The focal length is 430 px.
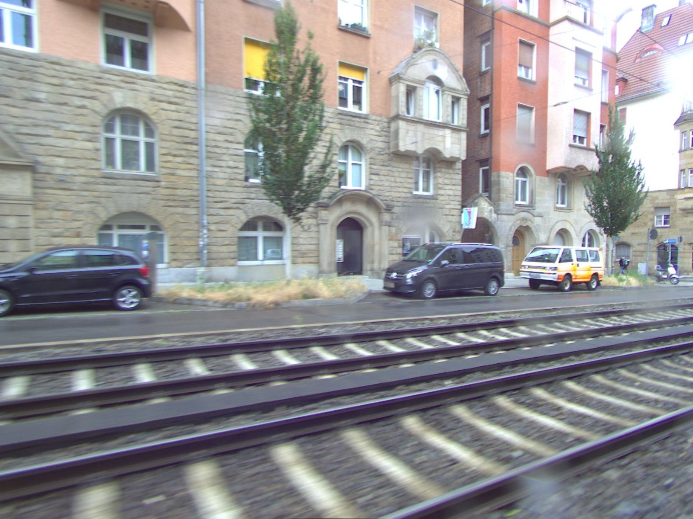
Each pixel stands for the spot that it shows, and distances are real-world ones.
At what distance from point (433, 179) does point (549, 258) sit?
636cm

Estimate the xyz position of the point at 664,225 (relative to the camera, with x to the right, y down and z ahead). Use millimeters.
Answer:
(29557, -3032, 40338)

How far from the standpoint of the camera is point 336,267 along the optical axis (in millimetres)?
18854

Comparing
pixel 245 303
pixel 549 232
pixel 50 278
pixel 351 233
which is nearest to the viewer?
pixel 50 278

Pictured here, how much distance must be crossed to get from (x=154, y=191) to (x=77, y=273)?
5536 millimetres

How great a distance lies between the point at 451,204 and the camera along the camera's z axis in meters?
21.7

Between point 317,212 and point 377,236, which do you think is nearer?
point 317,212

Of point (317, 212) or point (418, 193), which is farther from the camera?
point (418, 193)

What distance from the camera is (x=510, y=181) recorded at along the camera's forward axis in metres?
24.0

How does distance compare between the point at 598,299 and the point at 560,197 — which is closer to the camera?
the point at 598,299

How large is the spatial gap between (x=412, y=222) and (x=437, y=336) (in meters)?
13.5

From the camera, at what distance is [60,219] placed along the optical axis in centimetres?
1284

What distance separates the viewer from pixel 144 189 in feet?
46.1

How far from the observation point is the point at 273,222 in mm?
20592

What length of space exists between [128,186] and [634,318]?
48.2 feet

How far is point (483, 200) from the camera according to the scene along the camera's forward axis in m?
22.9

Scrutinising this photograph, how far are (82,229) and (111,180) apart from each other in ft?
5.74

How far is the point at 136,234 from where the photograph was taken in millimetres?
14487

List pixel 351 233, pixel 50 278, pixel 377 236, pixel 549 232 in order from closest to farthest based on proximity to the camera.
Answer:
pixel 50 278 → pixel 377 236 → pixel 351 233 → pixel 549 232

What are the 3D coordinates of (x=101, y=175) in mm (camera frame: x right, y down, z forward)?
(-7753, -2545, 13322)

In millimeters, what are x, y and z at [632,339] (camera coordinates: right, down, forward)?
(5202, 1407, 7877)

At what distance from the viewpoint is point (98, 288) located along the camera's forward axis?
9.55m

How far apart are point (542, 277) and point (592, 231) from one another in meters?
12.7
